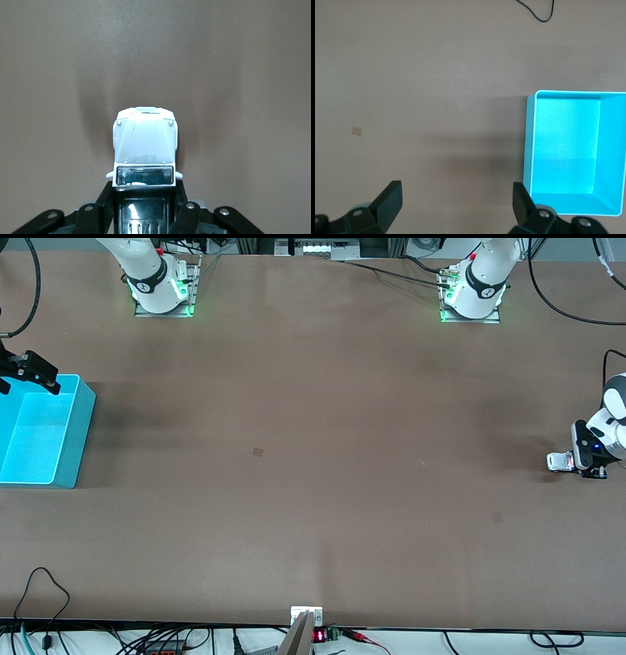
Operator: How much distance lies between the jeep at (145, 146) and the point at (130, 97), point to point? Tell me briefly.
Robot: Measured in 3D, the distance from the jeep at (145, 146) to the point at (130, 97) is 1.9in.
Operator: quick q: the point at (133, 130) farther from cam than the point at (30, 91)?
Robot: No
Operator: What is the distance between the camera and the point at (172, 19)? Tell me briefly.
Robot: The camera is separated from the point at (172, 19) by 6.2in.
Operator: How far is the jeep at (145, 146) from me, looking through this camera? Tell me briefly.
Robot: Measured from the camera, the jeep at (145, 146) is 5.4in away.
Operator: What's the depth of the point at (130, 97) in this frame? Tell me briefly.
Robot: The z-distance from the camera to the point at (130, 97) is 6.5in.
